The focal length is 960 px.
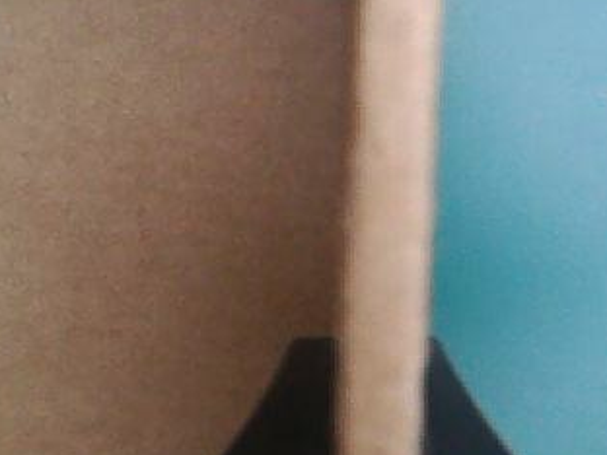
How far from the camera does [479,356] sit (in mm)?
196

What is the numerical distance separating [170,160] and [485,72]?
68mm

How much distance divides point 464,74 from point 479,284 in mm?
42

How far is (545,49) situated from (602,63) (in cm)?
1.1

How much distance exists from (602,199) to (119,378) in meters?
0.10

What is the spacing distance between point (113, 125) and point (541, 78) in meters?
0.08

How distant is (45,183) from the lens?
0.15m

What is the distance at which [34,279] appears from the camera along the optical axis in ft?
0.52

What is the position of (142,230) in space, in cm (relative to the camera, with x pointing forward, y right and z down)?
(15.6, -2.6, 0.0)

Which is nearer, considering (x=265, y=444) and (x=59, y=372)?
(x=265, y=444)

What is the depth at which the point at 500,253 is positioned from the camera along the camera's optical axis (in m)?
0.19

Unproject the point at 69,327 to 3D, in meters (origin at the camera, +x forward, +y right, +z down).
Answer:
(0.160, -0.038, 0.016)

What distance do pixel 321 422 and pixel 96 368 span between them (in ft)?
0.24

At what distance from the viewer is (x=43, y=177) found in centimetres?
15.5

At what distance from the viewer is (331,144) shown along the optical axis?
153mm

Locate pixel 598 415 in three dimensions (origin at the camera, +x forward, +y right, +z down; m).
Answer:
(0.196, 0.060, 0.038)

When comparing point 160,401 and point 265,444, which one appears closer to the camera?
point 265,444

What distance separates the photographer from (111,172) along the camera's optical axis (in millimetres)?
154

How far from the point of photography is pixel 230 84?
0.496ft

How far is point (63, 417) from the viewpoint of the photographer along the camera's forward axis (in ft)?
0.54

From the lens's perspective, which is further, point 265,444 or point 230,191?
point 230,191
